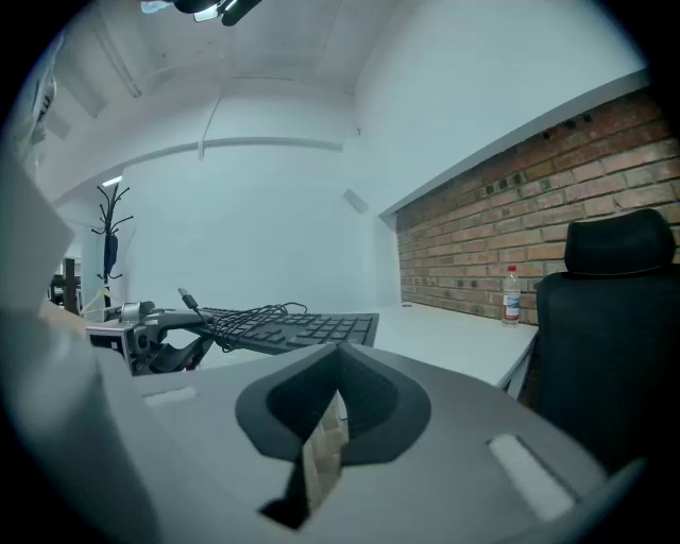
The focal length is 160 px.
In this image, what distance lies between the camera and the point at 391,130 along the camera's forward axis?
0.859 meters

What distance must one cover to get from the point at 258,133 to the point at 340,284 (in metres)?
1.128

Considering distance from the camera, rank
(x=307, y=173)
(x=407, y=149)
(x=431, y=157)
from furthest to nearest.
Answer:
(x=307, y=173) > (x=407, y=149) > (x=431, y=157)

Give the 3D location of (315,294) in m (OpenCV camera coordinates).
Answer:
(-0.143, 0.147, 0.925)

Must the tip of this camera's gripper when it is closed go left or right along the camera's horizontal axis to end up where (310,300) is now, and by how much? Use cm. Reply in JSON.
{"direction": "left", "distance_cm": 16.0}

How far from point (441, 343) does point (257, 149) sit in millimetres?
1373

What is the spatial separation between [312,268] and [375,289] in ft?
1.321

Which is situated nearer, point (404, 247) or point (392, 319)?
point (392, 319)

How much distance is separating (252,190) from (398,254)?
3.219ft

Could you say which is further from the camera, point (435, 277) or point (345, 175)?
point (345, 175)

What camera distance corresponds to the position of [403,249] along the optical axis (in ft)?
3.260

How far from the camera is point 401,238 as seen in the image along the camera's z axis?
1.012 m

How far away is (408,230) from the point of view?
95.8 cm

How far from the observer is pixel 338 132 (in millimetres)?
988

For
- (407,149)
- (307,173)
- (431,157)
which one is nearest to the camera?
(431,157)

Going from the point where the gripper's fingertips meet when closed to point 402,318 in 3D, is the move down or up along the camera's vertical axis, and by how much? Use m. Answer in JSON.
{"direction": "down", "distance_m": 0.196}

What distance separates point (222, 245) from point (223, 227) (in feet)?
0.323

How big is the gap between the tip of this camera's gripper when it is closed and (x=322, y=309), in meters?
0.858

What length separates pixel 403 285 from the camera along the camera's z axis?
38.48 inches

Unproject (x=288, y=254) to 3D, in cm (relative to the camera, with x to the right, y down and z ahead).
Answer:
(-28.5, -8.6, 87.1)

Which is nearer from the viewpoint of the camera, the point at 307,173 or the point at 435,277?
the point at 435,277

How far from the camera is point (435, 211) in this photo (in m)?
0.787

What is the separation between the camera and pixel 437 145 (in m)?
0.585

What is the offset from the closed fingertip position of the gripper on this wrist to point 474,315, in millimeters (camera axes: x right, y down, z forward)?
(612, 150, 475)

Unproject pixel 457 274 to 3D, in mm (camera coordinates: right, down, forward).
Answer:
(568, 24, 671)

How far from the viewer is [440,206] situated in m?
0.756

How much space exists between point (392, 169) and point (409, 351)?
97.3 centimetres
